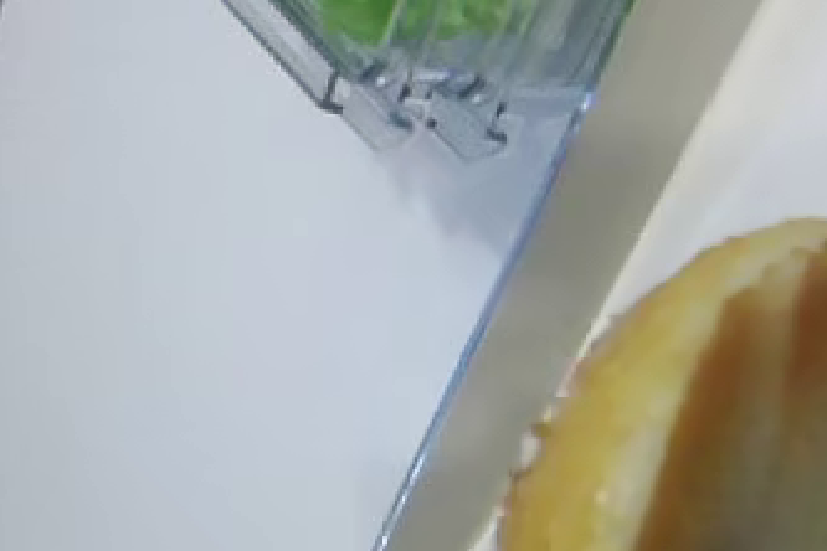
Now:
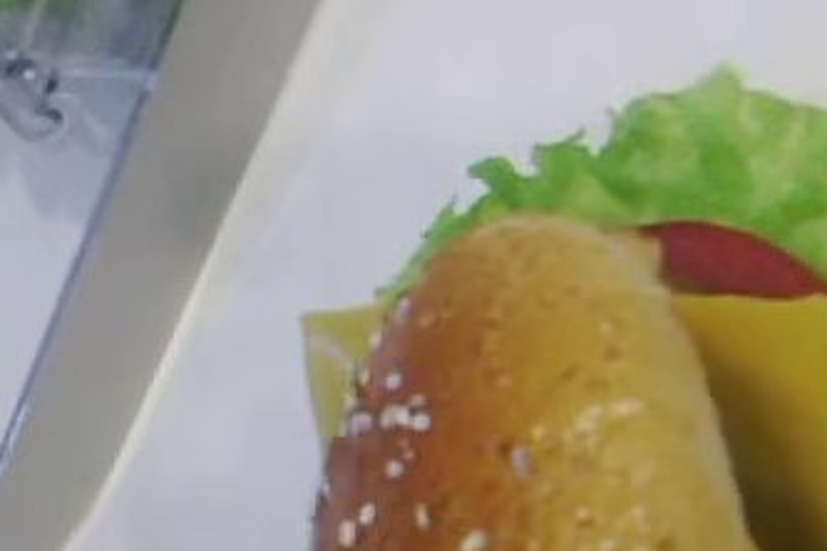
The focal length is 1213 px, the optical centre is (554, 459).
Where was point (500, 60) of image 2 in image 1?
out of view
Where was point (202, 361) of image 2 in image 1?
hidden
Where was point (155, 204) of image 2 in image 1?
[578, 222]
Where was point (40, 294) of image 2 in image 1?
[441, 308]
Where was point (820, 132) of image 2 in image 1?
out of view
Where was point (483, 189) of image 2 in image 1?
out of view
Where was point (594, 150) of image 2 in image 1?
out of view
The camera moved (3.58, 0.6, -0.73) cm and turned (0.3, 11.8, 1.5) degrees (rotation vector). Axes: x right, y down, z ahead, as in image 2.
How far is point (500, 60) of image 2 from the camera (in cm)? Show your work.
Same point in image 1: out of view, so can't triangulate
Depth ≈ 22.7 cm
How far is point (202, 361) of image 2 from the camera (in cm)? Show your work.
Same point in image 1: hidden, so can't triangulate
Depth ≈ 27.6 cm
